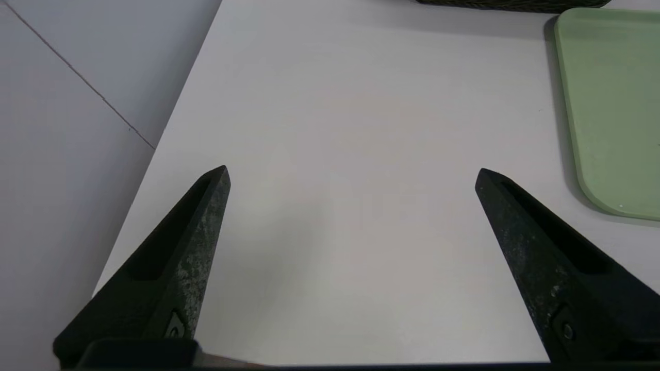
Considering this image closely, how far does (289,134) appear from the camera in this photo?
0.356m

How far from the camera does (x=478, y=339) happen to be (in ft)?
0.861

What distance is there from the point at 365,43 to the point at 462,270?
285 mm

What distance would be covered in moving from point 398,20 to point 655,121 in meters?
0.295

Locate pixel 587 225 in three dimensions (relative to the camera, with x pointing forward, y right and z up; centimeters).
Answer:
(29.5, 23.1, -3.4)

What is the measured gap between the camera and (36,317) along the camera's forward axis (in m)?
0.307

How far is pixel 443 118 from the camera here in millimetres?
353

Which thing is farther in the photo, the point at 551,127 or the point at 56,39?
the point at 551,127

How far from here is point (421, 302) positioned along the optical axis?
27.7cm

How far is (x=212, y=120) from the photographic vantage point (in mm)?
370

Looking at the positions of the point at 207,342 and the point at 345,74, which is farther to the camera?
the point at 345,74

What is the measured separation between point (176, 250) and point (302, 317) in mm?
218

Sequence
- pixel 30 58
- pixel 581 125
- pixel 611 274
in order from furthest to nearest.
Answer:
1. pixel 581 125
2. pixel 30 58
3. pixel 611 274

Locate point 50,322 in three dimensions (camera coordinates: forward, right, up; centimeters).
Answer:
(32.0, -27.1, -13.1)

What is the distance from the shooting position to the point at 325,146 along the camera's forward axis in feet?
1.137

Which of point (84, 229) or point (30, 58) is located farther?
point (84, 229)

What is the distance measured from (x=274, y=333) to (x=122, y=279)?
0.736ft

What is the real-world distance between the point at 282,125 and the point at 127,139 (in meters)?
0.176

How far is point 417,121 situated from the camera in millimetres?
353

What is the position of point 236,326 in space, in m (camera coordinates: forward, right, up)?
(0.277, -0.077, -0.116)

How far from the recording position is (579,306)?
0.240ft

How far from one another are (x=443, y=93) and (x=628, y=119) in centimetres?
18.5

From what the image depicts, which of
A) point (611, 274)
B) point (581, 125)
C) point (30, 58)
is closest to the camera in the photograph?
point (611, 274)
